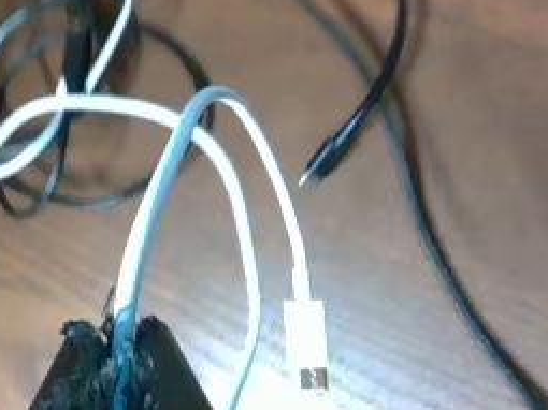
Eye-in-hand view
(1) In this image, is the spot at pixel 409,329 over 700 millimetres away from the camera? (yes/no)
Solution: no
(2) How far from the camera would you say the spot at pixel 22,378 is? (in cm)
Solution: 37.2 centimetres
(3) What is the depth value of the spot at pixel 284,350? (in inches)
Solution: 12.9 inches
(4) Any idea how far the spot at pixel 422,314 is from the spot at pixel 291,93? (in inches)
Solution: 4.3 inches
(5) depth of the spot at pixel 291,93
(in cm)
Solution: 33.3 centimetres
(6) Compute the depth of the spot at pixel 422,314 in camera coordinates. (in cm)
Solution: 31.1 centimetres
